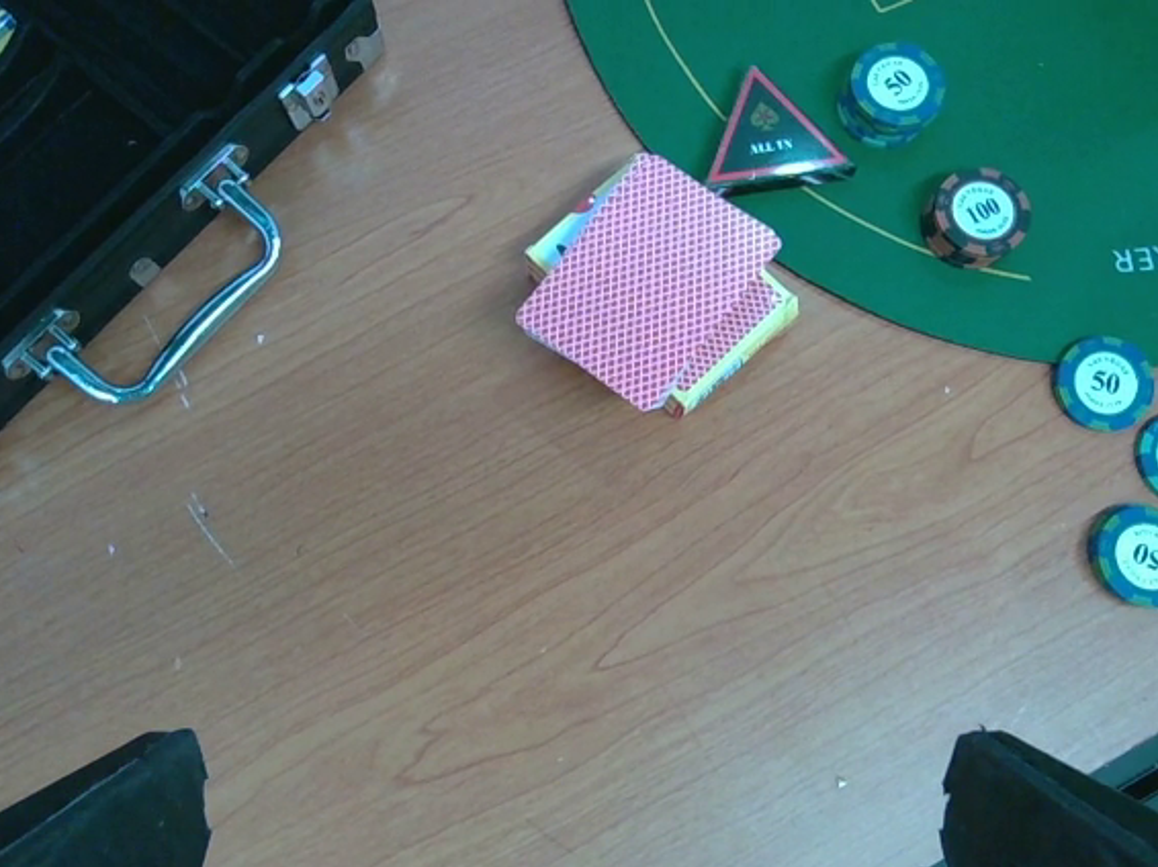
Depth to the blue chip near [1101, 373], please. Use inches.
12.9
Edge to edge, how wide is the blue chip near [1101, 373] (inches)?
1.6
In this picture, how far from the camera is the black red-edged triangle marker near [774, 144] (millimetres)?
339
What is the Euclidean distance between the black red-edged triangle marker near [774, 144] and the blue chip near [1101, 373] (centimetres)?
16.6
